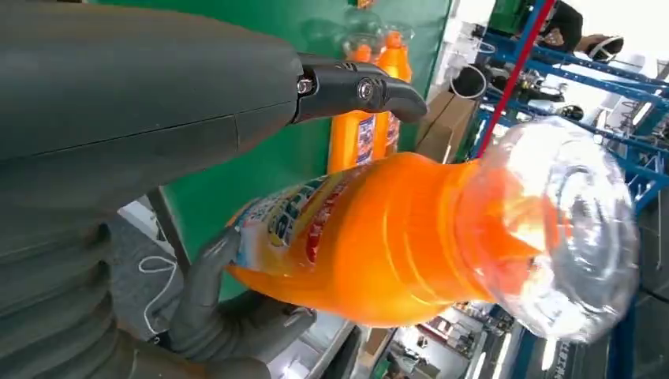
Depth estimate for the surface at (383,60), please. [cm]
55.3 cm.
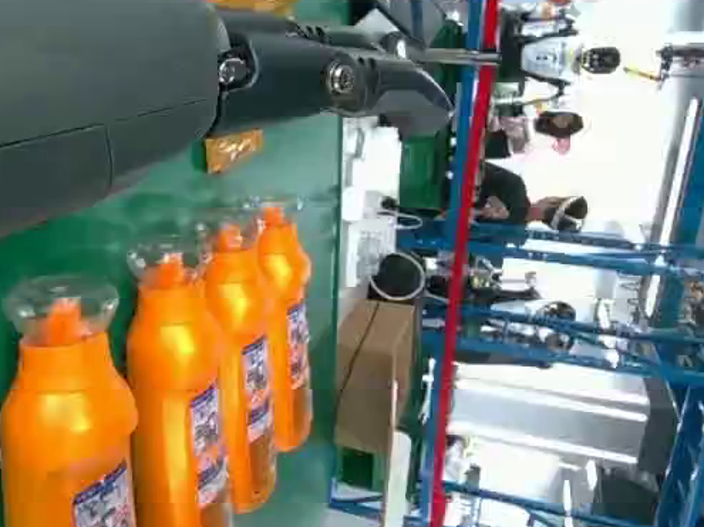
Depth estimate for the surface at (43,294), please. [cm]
33.4 cm.
